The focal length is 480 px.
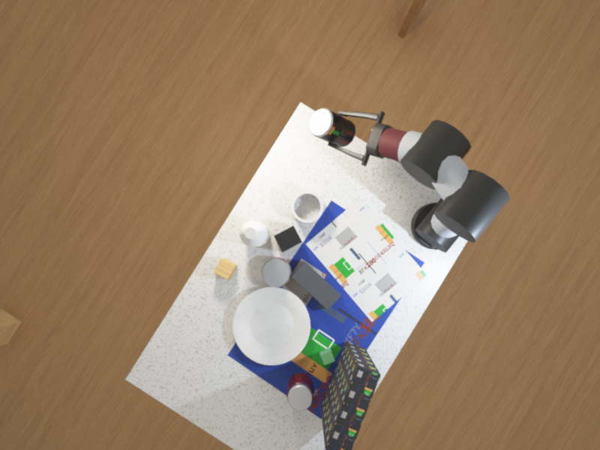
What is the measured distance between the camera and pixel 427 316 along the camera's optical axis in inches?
88.12

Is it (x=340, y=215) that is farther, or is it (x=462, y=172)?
(x=340, y=215)

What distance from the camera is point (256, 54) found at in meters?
2.293

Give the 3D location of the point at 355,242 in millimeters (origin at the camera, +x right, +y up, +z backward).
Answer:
(161, -52, -1407)

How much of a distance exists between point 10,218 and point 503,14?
8.290 feet

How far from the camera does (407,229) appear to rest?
140.8 cm

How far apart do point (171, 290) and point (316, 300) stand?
1.073 meters

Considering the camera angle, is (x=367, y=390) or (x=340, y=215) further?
(x=340, y=215)

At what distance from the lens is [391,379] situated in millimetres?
2228

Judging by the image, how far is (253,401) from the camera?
4.567ft

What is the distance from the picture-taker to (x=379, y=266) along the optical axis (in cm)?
140.4

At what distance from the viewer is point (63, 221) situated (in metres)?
2.268

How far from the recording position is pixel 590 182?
2.257 m

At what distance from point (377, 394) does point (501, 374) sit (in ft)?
1.901

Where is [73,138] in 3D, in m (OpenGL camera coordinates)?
(-1.072, 0.411, -2.283)

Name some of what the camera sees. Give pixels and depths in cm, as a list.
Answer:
- can (332, 127): 118.3 cm
- jar (300, 391): 126.7 cm

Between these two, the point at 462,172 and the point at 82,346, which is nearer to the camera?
the point at 462,172

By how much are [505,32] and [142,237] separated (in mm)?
1973
